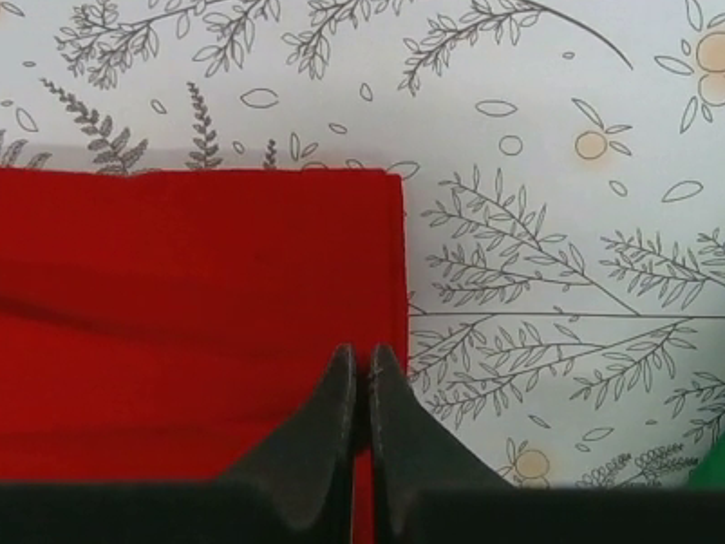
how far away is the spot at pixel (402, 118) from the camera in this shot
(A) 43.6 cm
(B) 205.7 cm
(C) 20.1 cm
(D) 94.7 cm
(C)
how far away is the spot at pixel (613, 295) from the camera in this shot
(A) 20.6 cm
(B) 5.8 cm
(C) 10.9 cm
(A)
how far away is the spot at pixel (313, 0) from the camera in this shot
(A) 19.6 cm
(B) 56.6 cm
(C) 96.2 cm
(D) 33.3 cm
(A)
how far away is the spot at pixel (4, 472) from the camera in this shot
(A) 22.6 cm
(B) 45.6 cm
(A)
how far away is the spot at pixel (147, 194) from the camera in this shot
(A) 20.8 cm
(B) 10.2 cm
(A)
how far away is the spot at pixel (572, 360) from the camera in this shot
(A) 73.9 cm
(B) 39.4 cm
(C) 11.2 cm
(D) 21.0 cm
(D)
